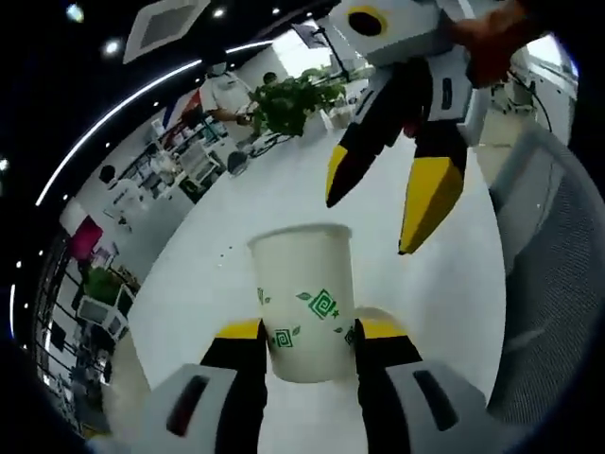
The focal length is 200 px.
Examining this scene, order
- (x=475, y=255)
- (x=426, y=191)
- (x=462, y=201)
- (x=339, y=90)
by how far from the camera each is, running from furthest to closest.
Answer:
(x=339, y=90) → (x=462, y=201) → (x=475, y=255) → (x=426, y=191)

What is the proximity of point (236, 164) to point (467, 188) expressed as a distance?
3.043 feet

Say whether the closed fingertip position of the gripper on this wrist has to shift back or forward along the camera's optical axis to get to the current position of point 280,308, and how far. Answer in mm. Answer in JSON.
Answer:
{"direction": "back", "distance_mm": 32}

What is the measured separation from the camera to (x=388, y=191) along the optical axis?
38.8 cm

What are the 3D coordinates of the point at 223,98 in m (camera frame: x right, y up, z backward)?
(-0.652, 0.992, -1.224)

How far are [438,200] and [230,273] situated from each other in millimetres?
459

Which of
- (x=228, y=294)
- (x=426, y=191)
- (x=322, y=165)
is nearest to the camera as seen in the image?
(x=426, y=191)

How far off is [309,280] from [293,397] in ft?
0.806

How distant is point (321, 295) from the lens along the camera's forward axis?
9.0 centimetres

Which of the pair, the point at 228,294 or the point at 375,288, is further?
the point at 228,294

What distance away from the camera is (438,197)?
0.075 m

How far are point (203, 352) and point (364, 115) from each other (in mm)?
475

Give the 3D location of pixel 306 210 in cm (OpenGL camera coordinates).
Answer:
(-0.2, 3.7, -46.8)

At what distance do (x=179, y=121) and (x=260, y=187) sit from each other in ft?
17.556

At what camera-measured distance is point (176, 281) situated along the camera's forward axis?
0.544 meters

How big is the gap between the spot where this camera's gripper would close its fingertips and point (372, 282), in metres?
0.188

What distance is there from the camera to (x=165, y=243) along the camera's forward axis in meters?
0.841

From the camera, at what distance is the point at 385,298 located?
0.836 feet

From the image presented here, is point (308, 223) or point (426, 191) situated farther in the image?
point (308, 223)

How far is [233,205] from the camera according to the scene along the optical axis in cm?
68.3

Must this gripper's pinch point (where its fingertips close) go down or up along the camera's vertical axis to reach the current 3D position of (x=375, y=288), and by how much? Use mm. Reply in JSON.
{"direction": "down", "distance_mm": 40}

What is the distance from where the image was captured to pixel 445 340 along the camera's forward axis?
0.173 m

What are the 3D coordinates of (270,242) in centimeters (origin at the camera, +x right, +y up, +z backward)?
(-1.8, -0.8, -9.7)

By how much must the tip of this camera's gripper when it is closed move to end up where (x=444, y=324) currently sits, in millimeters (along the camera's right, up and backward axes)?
(178, -75, -63)

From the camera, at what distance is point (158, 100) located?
3.186 m

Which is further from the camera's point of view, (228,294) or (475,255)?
(228,294)

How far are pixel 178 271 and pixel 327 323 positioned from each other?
68.1 centimetres
